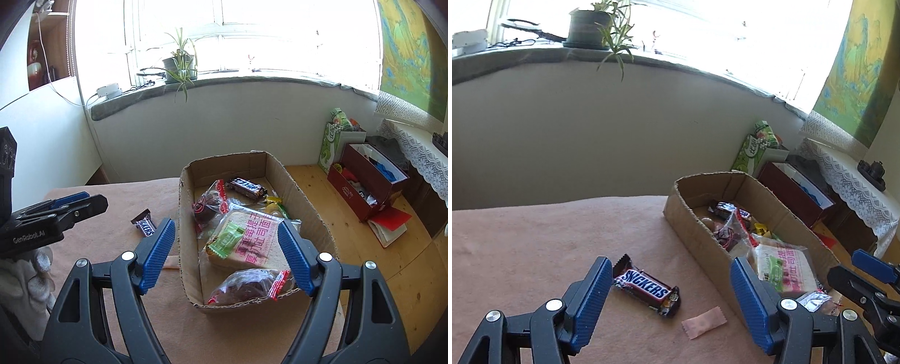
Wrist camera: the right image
1. Does the potted plant at (594,27) fall at a range of less than 80 cm from the camera? Answer yes or no.
yes
2. Which one's further back, pixel (692,36) or the small pink candy at (704,324)? Tell me briefly.
Looks like pixel (692,36).
3. From where this photo was taken, how far away is the pink cloth at (494,270)? Tell me briefly.
Looks like 17.4 cm.
4. How far from the camera would you say the cardboard box at (694,222) is? Tell me briefly.
Roughly 25.3 cm from the viewpoint.
5. Please tell me the depth of pixel (772,307) as seen from the camera. Tell me briefly.
About 6.8 cm from the camera.
6. How far does the camera sit from pixel (794,79)? Answer in a sentence.
I'd say 176.5 cm.
7. Distance, the potted plant at (594,27) to pixel (826,222)? Tell me briefly.
Just about 160.4 cm.
